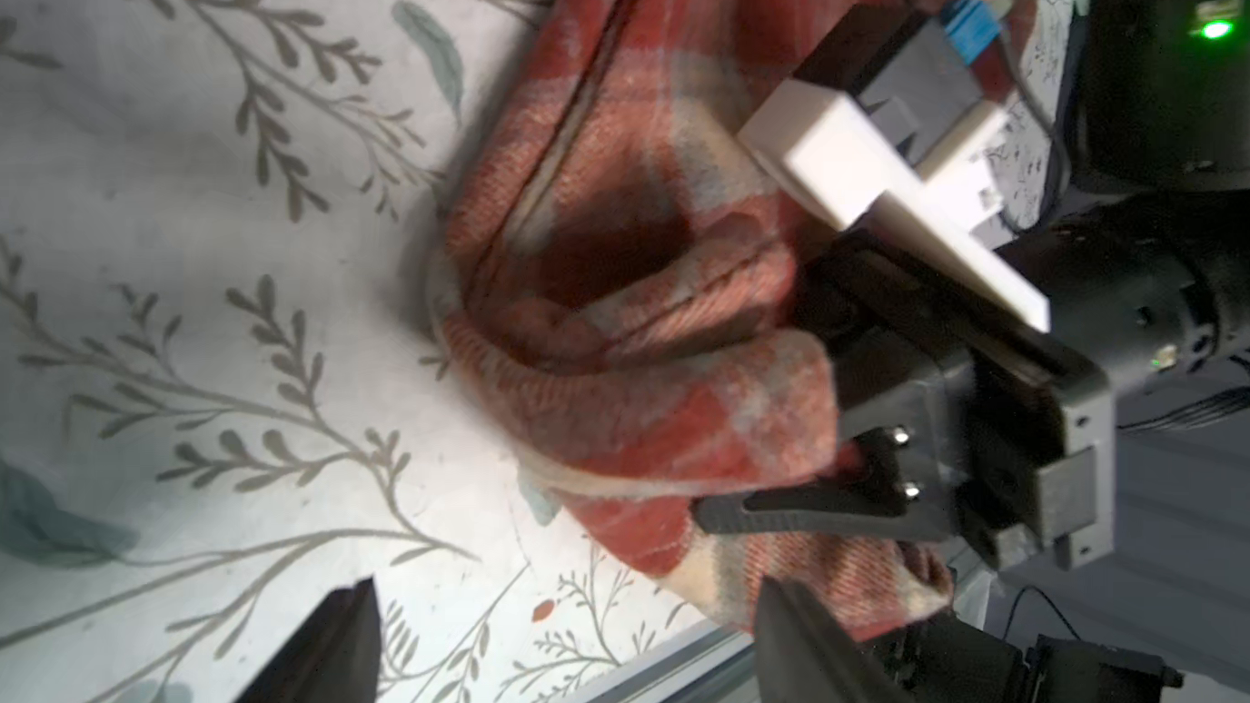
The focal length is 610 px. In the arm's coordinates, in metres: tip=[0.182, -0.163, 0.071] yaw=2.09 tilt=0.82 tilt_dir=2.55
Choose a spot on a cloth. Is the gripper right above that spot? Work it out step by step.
Cloth: pixel (625, 244)
Where the gripper would land: (380, 483)
Gap right in the picture: about 0.066 m
Gap up in the picture: about 0.047 m
Picture right, in the arm's axes = (cos(yaw), sin(yaw)) = (cos(2.09), sin(2.09)) = (-0.496, 0.868)
Picture up, in the arm's axes = (-sin(yaw), cos(yaw)) = (-0.868, -0.496)
Move = gap right * picture right + gap up * picture up = 0.066 * (-0.496, 0.868) + 0.047 * (-0.868, -0.496) = (-0.074, 0.034) m
Goal = tip + move = (0.182, -0.163) + (-0.074, 0.034) = (0.108, -0.129) m
Length of the move = sqrt((-0.074)^2 + 0.034^2) = 0.081 m
Lined up (within 0.02 m)? 0.081 >= 0.02, so no
